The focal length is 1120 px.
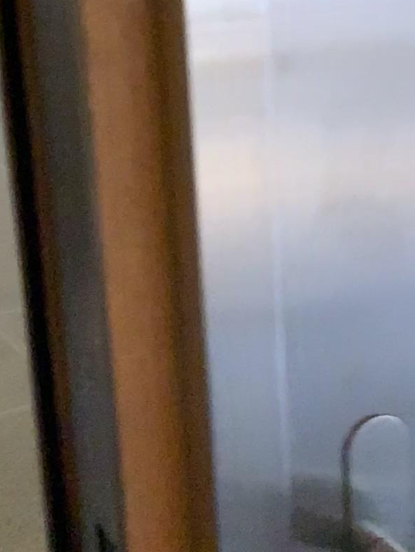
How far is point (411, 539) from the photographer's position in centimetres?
67

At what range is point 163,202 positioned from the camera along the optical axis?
1.72ft

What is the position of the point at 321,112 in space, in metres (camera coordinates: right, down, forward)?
(0.06, -0.08, 0.57)

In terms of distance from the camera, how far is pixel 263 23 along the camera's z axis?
53 centimetres

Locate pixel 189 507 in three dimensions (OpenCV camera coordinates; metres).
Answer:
(-0.01, 0.12, 0.59)

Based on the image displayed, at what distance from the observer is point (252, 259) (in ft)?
1.88

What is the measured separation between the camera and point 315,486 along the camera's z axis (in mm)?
638

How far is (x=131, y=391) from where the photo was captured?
56 centimetres

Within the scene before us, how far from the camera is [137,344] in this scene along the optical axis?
0.55m

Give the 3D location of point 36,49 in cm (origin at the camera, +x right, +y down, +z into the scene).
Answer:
(-8, -11, 52)

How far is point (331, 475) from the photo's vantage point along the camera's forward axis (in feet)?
2.10

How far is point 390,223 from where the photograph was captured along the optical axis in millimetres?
608
